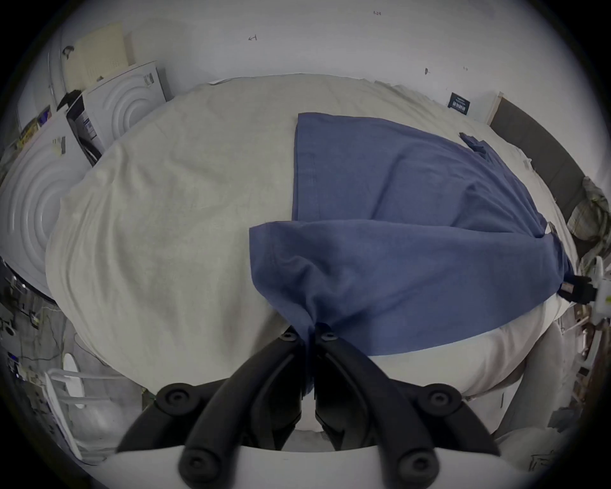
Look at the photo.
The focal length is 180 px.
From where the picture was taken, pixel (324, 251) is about 5.6 inches away.
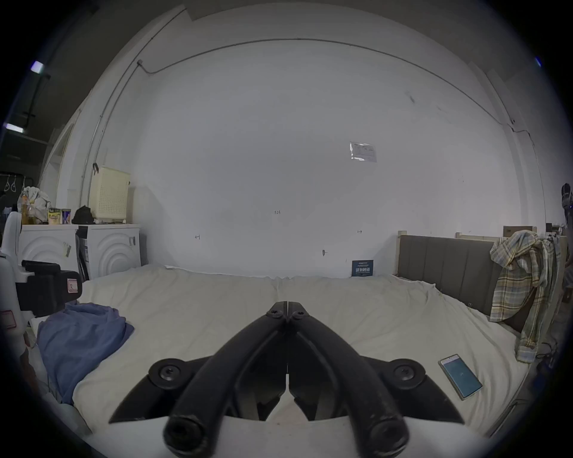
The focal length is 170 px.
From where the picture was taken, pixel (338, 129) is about 46.6 inches away.
